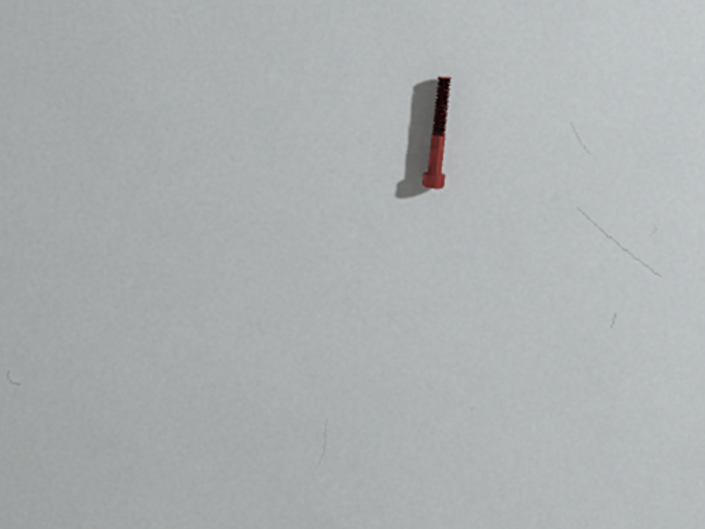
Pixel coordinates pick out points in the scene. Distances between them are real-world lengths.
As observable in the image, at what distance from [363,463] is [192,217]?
14.1 cm

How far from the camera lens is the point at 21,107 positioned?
0.346 metres

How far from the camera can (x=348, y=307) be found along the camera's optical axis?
0.371 meters

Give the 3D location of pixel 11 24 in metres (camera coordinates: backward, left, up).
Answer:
(-0.336, 0.140, 0.099)

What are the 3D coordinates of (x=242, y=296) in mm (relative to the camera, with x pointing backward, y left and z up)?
(-370, 49, -14)

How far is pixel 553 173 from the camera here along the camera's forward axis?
0.355 metres

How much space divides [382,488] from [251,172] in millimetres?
163

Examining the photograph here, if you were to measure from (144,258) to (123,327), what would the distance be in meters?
0.035

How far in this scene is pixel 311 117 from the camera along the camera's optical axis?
34.7cm

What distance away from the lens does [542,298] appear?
0.370m

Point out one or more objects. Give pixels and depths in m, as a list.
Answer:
- bolt [438,137]: 0.342 m

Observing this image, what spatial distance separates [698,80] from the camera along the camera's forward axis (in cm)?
34.4

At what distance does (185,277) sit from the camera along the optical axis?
0.367 metres

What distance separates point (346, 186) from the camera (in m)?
0.356
